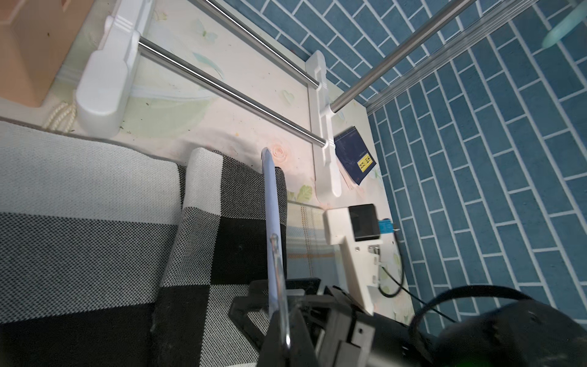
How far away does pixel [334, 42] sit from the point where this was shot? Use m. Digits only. 0.561
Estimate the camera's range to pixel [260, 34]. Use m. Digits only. 0.483
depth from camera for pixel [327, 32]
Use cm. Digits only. 53.6
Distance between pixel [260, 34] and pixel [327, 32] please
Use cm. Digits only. 18.0
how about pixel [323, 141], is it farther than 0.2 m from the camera Yes.
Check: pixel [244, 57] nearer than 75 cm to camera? Yes.
